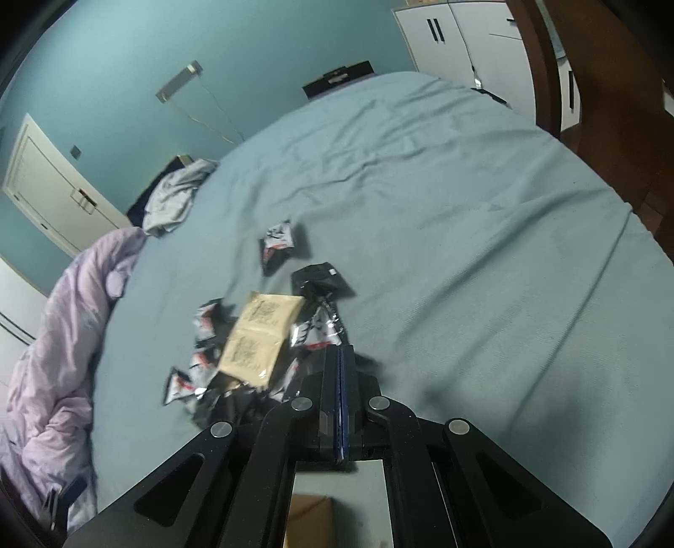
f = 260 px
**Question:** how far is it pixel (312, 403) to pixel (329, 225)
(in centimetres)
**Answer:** 26.5

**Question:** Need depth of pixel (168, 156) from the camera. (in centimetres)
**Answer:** 131.0

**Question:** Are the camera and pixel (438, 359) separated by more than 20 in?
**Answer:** No

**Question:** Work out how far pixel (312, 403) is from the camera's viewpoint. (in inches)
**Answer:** 3.2

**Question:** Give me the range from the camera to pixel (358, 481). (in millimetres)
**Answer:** 168

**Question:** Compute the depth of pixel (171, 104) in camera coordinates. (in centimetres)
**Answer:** 105.5

